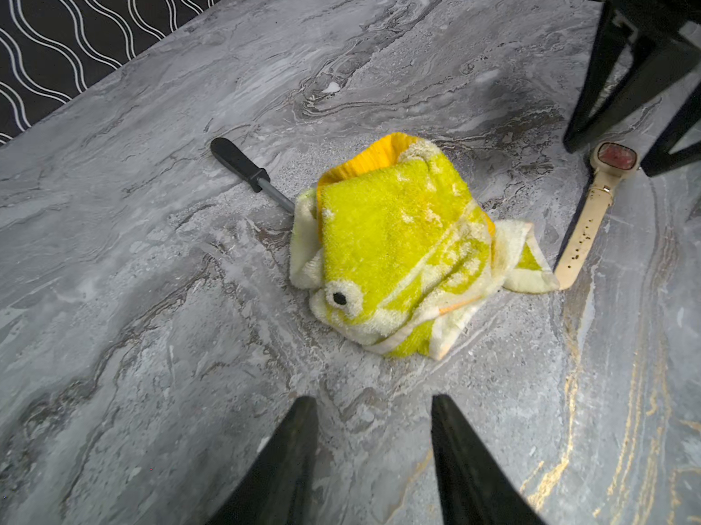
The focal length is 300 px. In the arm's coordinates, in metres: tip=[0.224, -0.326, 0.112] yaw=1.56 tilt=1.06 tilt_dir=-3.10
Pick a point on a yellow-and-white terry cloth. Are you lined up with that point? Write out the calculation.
Yellow-and-white terry cloth: pixel (401, 256)
Spot straight below the gripper: (392, 433)
Offset right in the image ≈ 0.011 m
Offset up in the image ≈ 0.077 m
Image right, in the arm's axes = (cos(yaw), sin(yaw)) = (cos(1.56), sin(1.56)) = (0.011, 1.000)
Image up, in the arm's axes = (-sin(yaw), cos(yaw)) = (-1.000, 0.011)
Move = offset right * image right + offset up * image up = 0.011 * (0.011, 1.000) + 0.077 * (-1.000, 0.011) = (-0.077, 0.012) m
Target = tip + move = (0.224, -0.326) + (-0.077, 0.012) = (0.147, -0.314) m
Distance to move = sqrt((-0.077)^2 + 0.012^2) = 0.078 m
Lined up (within 0.02 m)? 0.078 >= 0.02, so no
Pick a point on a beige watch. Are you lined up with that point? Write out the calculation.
Beige watch: pixel (614, 159)
Spot straight below the gripper: (392, 433)
Offset right in the image ≈ 0.195 m
Offset up in the image ≈ 0.185 m
Image right, in the arm's axes = (cos(yaw), sin(yaw)) = (cos(1.56), sin(1.56)) = (0.011, 1.000)
Image up, in the arm's axes = (-sin(yaw), cos(yaw)) = (-1.000, 0.011)
Move = offset right * image right + offset up * image up = 0.195 * (0.011, 1.000) + 0.185 * (-1.000, 0.011) = (-0.183, 0.197) m
Target = tip + move = (0.224, -0.326) + (-0.183, 0.197) = (0.041, -0.129) m
Distance to move = sqrt((-0.183)^2 + 0.197^2) = 0.269 m
Lined up (within 0.02 m)? 0.269 >= 0.02, so no
